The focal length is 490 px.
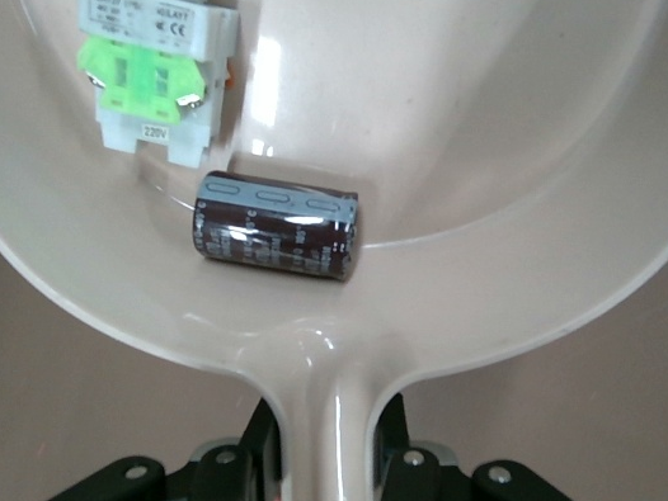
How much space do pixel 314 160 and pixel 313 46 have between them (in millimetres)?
40

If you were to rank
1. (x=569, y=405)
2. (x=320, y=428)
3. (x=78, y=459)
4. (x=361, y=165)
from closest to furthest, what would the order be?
(x=320, y=428) → (x=361, y=165) → (x=569, y=405) → (x=78, y=459)

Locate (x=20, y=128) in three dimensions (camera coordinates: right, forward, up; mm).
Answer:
(-97, 158, 38)

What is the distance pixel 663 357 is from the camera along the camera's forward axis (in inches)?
12.13

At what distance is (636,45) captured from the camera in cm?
15.2

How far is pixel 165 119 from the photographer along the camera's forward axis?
0.166 metres

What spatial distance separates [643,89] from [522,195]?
0.050 m

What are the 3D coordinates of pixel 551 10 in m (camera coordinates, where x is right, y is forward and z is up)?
(0.073, 0.159, 0.080)

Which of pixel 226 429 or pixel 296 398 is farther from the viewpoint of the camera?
pixel 226 429

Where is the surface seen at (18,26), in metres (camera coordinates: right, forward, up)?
(-0.101, 0.162, 0.072)

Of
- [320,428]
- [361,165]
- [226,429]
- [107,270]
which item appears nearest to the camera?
[320,428]

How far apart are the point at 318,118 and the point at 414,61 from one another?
0.040m

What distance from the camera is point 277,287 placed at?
175mm

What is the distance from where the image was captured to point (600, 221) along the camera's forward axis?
150 millimetres

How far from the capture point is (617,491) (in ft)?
1.069

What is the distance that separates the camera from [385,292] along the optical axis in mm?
173

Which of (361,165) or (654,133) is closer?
(654,133)

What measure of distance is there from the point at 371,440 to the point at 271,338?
0.046m

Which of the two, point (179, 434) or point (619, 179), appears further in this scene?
point (179, 434)

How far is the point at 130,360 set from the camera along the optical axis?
15.55 inches

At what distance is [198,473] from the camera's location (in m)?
0.113

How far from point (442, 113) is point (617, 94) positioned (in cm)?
5.8

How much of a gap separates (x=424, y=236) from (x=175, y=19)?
0.365 ft
